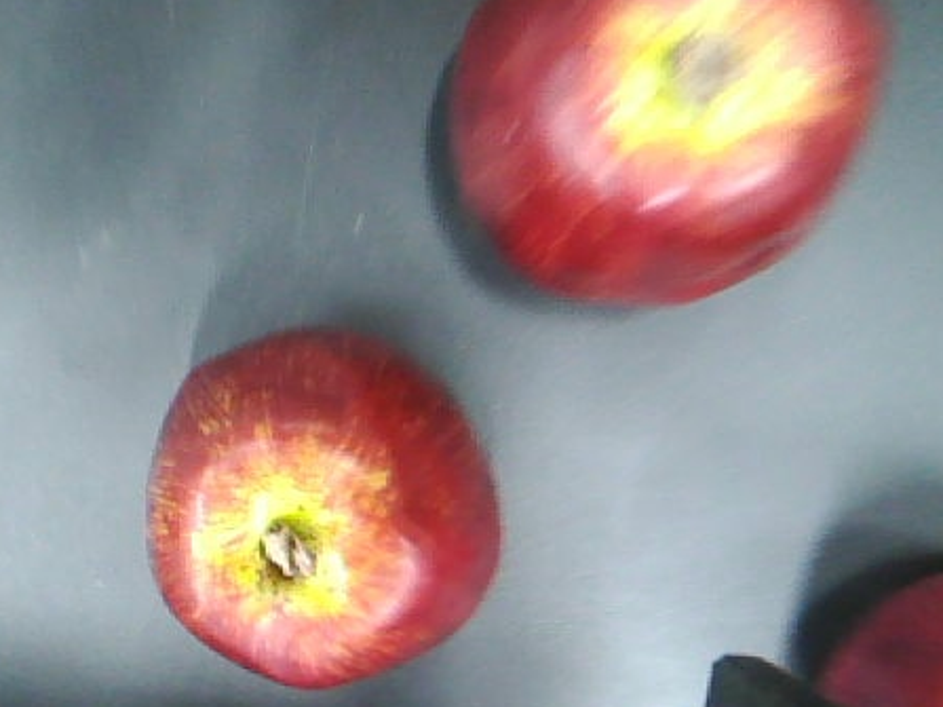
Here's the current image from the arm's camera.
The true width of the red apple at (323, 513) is 2.6 inches.
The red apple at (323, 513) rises 3.0 inches from the table.
